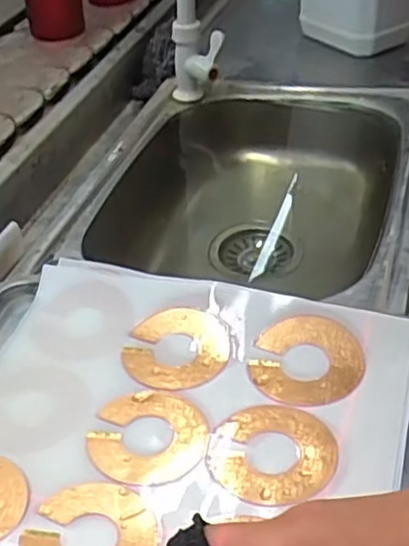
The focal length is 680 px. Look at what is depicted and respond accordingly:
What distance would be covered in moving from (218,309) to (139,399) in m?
0.110

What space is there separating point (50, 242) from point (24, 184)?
0.418ft

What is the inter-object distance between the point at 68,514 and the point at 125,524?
0.038 metres

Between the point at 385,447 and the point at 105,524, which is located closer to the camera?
the point at 105,524

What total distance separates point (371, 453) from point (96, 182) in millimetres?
462

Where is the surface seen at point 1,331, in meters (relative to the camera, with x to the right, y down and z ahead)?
(-0.171, 0.050, 0.563)

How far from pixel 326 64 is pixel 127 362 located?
70.9 centimetres

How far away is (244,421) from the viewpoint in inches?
18.35

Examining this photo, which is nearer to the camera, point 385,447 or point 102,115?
point 385,447

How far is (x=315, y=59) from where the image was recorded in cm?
107.9

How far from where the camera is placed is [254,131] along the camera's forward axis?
3.066 ft

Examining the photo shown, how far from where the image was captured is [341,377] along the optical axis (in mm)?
491

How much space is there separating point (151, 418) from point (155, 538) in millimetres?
101

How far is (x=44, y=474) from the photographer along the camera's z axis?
17.10 inches

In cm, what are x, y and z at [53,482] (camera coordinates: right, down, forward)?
(-10.0, 13.8, 42.8)

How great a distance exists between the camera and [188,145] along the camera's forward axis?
935 mm

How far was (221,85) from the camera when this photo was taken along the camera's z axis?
0.937 metres

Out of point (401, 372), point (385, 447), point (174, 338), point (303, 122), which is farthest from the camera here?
point (303, 122)

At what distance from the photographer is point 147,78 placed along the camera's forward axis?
1037mm

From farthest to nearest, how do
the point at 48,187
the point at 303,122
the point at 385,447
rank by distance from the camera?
1. the point at 303,122
2. the point at 48,187
3. the point at 385,447

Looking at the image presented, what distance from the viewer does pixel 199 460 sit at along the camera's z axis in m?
0.440

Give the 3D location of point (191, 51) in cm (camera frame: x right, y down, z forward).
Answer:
(-1.8, -26.4, 89.1)

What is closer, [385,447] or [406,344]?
[385,447]
